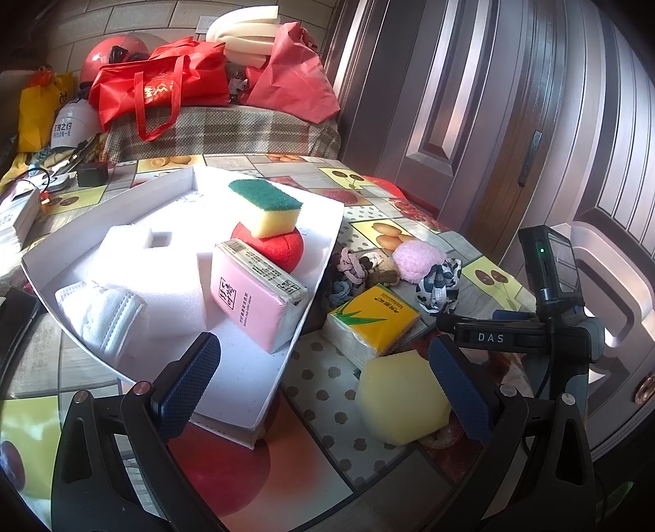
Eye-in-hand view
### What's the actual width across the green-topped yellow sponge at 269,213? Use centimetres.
4.9 centimetres.

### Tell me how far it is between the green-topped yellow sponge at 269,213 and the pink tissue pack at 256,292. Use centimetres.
6.3 centimetres.

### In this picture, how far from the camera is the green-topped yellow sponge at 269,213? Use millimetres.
180 millimetres.

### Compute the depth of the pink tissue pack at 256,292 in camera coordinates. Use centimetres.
15.1 centimetres.

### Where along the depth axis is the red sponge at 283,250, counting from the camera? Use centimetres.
20.1 centimetres.

